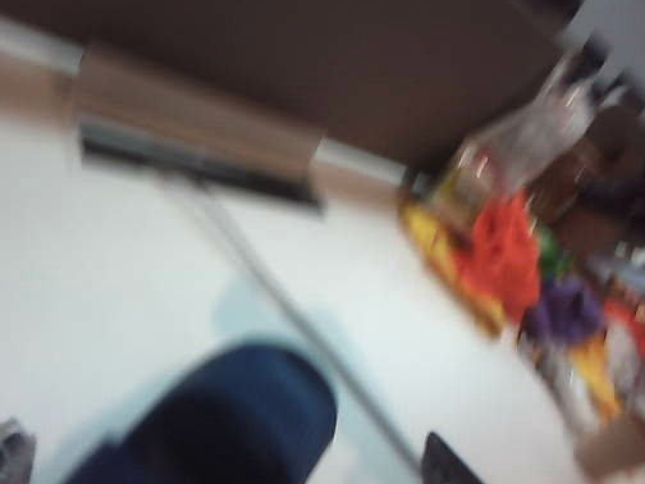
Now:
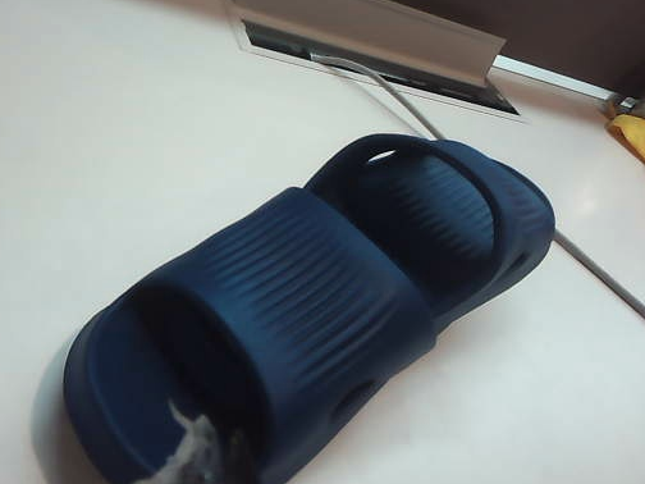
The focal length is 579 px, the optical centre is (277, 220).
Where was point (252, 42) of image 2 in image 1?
[85, 149]
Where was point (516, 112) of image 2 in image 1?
[324, 210]
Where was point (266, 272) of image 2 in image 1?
out of view
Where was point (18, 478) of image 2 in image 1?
out of view
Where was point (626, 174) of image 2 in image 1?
[405, 271]
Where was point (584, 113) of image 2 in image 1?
[381, 200]
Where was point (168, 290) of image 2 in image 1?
out of view
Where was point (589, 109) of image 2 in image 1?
[386, 194]
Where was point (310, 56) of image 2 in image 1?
[143, 164]
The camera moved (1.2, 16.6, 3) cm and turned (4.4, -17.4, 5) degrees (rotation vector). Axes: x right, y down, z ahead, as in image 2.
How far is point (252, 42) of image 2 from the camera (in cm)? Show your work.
In image 1: (85, 149)
Lens distortion: small
With the camera's turn undone = (85, 149) rotated by (-4.4, 17.4, -5) degrees = (265, 205)
Shift in y = 205 - 42 = 163 px
Pixels from centre = 205 - 220 = -15 px
Depth = (focal length × move down - pixels from centre × move ahead) / shift = (579 × 16.6 - (-15) × 3) / 163 = (9611.4 - (-45)) / 163 = 9656.4 / 163 = 59.2 cm
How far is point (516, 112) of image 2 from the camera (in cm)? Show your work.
In image 1: (324, 210)
Lens distortion: small
With the camera's turn undone = (324, 210) rotated by (-4.4, 17.4, -5) degrees = (512, 243)
Shift in y = 243 - 112 = 131 px
Pixels from centre = 243 - 220 = 23 px
Depth = (focal length × move down - pixels from centre × move ahead) / shift = (579 × 16.6 - 23 × 3) / 131 = (9611.4 - 69) / 131 = 9542.4 / 131 = 72.8 cm
